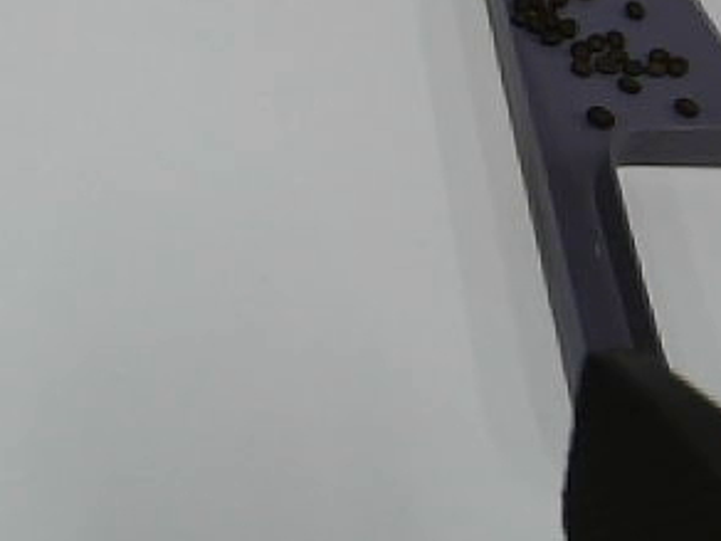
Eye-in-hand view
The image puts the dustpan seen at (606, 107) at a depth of 507mm.
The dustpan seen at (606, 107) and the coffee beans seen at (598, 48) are 33mm apart.
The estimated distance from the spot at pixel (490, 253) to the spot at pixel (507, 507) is 99mm.
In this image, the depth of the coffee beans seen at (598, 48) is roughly 525mm.
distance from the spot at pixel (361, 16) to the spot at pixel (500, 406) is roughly 192mm
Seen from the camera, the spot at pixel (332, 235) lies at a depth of 454mm.
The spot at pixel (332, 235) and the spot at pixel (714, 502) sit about 360mm from each other.
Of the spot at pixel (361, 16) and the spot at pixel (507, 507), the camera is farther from the spot at pixel (361, 16).
